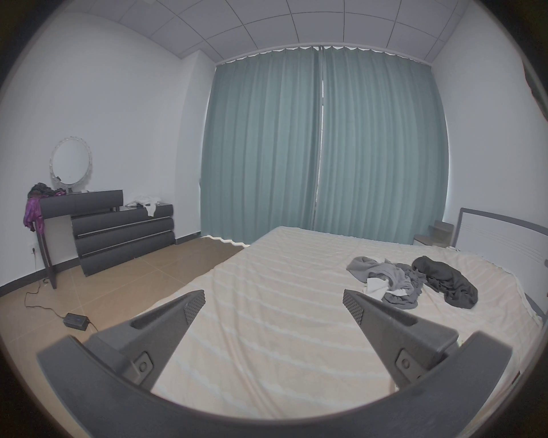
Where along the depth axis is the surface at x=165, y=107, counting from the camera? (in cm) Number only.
139.5
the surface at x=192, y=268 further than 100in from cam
No
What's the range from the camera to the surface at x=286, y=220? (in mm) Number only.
1774
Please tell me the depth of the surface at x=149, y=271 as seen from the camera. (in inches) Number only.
44.3
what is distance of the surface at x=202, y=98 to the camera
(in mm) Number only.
1679
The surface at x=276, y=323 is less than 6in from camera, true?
No
